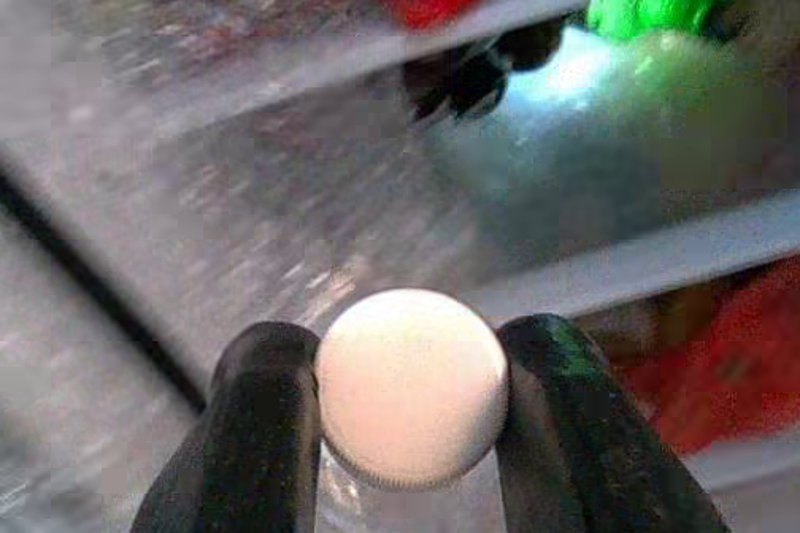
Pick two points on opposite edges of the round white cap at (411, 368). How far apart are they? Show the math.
Actual span ≈ 2.9 cm
Edges: (411, 289), (411, 487)
Apparent span = 487 - 289 = 198 px
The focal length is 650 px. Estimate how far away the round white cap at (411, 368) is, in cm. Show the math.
Distance from the camera = focal length · actual span / apparent span = 650 · 2.9 / 198 = 9.5 cm
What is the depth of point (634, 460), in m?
0.066
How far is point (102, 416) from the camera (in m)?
0.183
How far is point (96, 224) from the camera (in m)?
0.163
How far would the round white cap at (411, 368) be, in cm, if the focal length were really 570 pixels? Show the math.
Distance from the camera = focal length · actual span / apparent span = 570 · 2.9 / 198 = 8.3 cm
